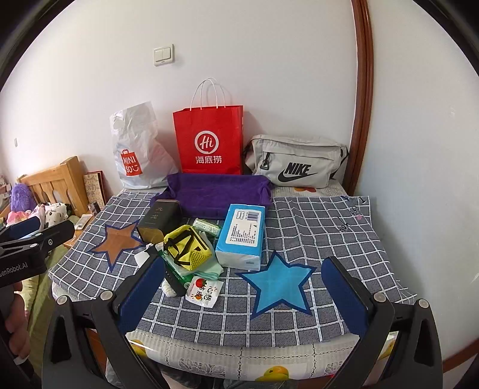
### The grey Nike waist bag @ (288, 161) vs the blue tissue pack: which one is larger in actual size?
grey Nike waist bag

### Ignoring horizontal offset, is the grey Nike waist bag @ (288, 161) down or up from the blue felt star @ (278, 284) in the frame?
up

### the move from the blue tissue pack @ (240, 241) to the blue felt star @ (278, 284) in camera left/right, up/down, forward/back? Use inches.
right by 3.0; down by 3.4; back by 1.2

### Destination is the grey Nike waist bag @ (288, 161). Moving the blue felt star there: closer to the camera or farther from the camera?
farther

